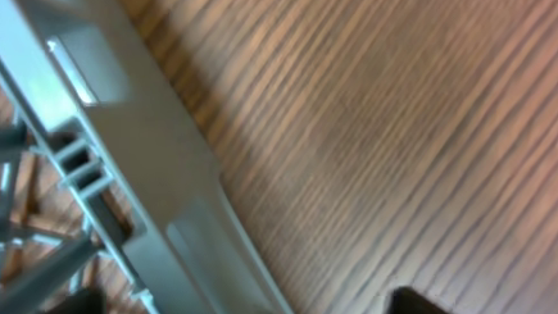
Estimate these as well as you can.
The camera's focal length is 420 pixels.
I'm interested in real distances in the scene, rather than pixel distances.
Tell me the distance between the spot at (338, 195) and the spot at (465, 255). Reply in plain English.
The distance separating the spot at (338, 195) and the spot at (465, 255) is roughly 2.7 inches.
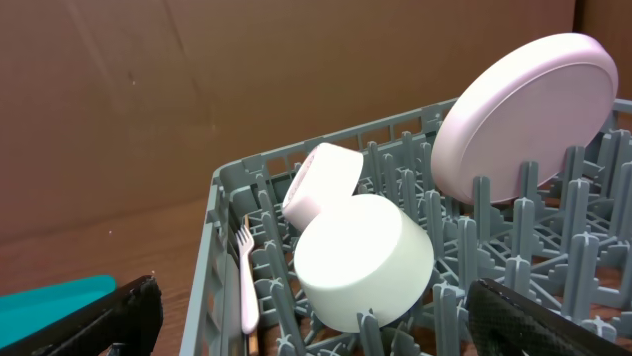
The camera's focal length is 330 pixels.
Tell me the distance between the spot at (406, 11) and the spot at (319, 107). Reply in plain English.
The distance separating the spot at (406, 11) and the spot at (319, 107) is roughly 8.4 inches.
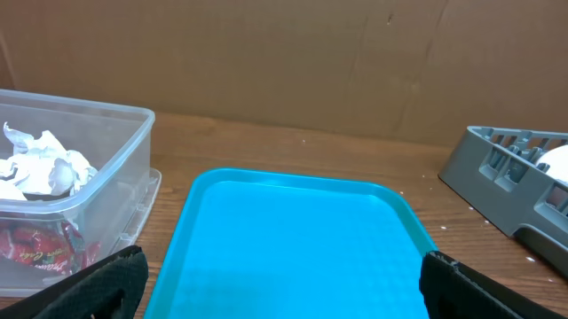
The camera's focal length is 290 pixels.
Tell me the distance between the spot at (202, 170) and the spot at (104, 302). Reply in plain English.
The distance separating the spot at (202, 170) and the spot at (104, 302) is roughly 14.4 inches.
